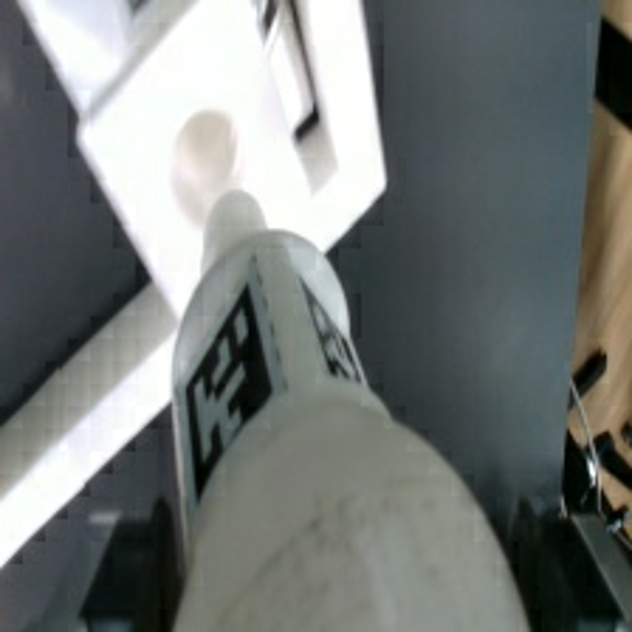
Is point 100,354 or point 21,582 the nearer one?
point 100,354

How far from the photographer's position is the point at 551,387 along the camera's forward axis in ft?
1.36

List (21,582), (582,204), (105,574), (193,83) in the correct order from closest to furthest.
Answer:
(105,574) < (193,83) < (21,582) < (582,204)

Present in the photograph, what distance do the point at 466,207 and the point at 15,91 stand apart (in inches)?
9.63

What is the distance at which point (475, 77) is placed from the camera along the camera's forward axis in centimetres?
25.6

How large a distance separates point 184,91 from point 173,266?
0.119 feet

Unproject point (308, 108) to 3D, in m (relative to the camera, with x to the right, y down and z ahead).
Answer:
(-0.005, -0.054, 0.212)

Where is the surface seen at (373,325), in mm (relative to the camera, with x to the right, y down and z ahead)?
(36, 6, 299)

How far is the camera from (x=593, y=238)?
1598 mm

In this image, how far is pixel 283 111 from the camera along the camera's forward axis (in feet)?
0.51

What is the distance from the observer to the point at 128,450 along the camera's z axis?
10.28 inches

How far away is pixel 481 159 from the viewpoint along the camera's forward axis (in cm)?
28.0

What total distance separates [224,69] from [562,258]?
11.92 inches

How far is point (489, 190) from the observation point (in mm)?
292

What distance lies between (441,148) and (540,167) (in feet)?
0.28

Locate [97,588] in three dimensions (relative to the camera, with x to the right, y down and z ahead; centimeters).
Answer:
(-3.9, 2.7, 7.8)

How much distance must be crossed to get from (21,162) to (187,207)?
85 mm

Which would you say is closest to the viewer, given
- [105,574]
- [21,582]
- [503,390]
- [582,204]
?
[105,574]

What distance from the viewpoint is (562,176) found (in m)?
0.31

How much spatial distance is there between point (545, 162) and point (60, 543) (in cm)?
33.8

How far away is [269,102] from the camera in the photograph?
152 mm

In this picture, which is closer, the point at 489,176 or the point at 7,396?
the point at 7,396

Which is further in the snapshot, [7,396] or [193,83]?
[7,396]
